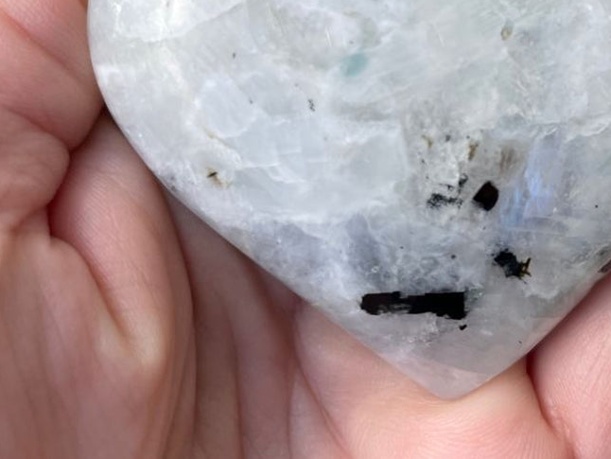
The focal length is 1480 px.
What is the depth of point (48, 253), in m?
0.170
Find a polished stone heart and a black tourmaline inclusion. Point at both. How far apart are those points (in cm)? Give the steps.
Polished stone heart: pixel (433, 61), depth ~ 17.3 cm
Black tourmaline inclusion: pixel (417, 303), depth ~ 17.8 cm
Gap in the image plane ~ 2.9 cm
Depth gap = 17.8 - 17.3 = 0.5 cm
Distance = sqrt(gap in the image plane**2 + depth gap**2) = sqrt(2.9**2 + 0.5**2) = 2.9 cm
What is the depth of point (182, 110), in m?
0.174
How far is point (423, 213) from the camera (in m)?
0.174
